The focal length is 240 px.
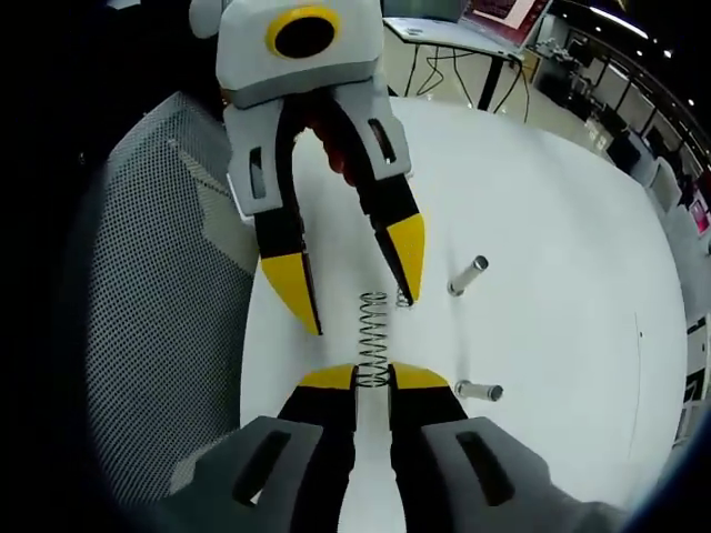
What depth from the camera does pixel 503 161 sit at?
0.30 m

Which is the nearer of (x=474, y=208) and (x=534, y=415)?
(x=534, y=415)

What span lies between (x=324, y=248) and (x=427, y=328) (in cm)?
12.4

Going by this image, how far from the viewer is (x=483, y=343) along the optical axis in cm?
18.8

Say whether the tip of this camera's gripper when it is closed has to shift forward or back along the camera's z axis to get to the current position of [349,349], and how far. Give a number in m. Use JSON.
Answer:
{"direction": "forward", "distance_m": 0.064}

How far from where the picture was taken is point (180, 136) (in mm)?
145

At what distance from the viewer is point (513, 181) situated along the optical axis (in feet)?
0.93

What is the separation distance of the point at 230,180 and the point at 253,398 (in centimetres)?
17.9

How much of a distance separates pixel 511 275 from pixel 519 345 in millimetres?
76

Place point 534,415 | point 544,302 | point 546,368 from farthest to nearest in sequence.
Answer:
point 544,302, point 546,368, point 534,415

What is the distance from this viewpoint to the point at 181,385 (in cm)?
13.7

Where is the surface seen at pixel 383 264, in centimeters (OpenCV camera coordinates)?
(1.9, 0.1, 22.4)

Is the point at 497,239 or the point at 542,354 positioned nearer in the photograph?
the point at 542,354

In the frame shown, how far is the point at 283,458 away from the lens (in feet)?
0.14

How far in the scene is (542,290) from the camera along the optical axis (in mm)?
210

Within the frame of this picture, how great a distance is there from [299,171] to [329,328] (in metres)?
0.20

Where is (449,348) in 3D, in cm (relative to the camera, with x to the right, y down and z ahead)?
(7.5, 7.5, 18.8)

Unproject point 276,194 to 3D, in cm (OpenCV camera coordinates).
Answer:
(-4.2, -3.3, 10.4)

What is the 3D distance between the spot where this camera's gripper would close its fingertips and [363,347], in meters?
0.07

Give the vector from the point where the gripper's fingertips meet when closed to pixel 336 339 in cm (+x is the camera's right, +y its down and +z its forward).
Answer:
(-2.8, 0.3, 6.8)

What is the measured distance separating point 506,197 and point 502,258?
0.10 m

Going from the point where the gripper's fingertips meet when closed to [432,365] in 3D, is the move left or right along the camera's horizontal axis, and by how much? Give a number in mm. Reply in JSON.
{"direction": "right", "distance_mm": 55}

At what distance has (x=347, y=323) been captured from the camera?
0.20 m

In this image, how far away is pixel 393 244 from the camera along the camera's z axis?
119 mm

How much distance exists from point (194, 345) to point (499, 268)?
31.3cm

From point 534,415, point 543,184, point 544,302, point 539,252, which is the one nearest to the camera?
point 534,415

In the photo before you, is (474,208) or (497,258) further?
(474,208)
